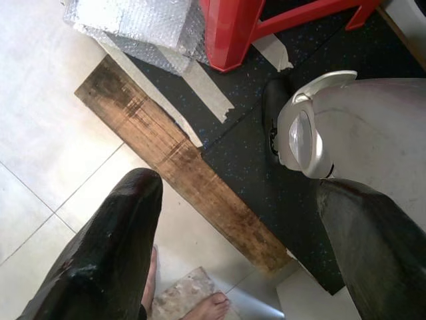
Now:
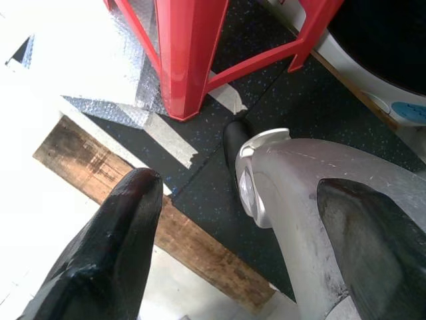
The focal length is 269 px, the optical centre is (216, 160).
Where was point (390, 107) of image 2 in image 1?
out of view
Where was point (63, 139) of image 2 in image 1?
[104, 80]
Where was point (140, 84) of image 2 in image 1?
[184, 27]
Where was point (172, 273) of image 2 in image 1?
[192, 226]
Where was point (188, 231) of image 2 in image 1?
[214, 187]
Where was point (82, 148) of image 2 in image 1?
[120, 91]
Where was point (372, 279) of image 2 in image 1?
on the gripper
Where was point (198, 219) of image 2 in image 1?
[225, 176]
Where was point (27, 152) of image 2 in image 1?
[70, 88]
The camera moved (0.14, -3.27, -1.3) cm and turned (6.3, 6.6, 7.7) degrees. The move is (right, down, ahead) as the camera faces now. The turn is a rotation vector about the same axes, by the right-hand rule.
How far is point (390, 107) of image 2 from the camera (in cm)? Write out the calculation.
In image 1: out of view, so can't triangulate
Depth by eye ≈ 67.2 cm
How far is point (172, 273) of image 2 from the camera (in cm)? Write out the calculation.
In image 1: (192, 226)
Lens distortion: small
With the camera's turn undone = (192, 226) rotated by (-6.3, -6.6, -7.7) degrees = (171, 265)
Shift in y = 265 - 273 = -8 px, too small to triangulate
Depth by eye ≈ 78.5 cm
